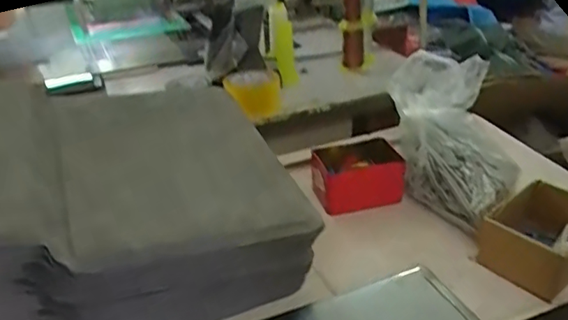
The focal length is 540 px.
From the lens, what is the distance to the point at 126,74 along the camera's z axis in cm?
122.0

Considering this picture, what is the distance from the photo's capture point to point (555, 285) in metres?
0.55

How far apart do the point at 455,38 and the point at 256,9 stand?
4.146 ft

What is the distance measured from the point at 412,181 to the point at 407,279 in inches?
6.26

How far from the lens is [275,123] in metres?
1.04

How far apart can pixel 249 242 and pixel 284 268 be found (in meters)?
0.06

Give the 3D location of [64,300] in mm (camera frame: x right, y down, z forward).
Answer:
(-186, 119, 457)

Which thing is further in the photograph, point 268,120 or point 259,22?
point 259,22

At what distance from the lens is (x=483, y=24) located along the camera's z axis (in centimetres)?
201.8

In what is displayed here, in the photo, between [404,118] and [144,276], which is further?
[404,118]

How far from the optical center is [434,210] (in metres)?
0.68

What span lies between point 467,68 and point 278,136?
451mm

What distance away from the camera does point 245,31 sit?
1133 mm

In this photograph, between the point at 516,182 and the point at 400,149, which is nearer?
the point at 516,182

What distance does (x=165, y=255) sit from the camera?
46.6 centimetres

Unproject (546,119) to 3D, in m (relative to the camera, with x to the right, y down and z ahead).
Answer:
(0.828, -0.127, 1.700)

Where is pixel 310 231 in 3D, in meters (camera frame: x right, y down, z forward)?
(0.026, 0.070, 0.526)

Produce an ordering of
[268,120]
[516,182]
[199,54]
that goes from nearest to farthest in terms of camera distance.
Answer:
[516,182] → [268,120] → [199,54]

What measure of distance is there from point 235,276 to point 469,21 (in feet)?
6.12

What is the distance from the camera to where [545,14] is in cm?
259.0

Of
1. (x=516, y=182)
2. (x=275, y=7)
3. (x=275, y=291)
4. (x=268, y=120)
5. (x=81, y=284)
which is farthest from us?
(x=275, y=7)

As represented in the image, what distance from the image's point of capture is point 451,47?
2.23 m

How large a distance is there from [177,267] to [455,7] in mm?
1947
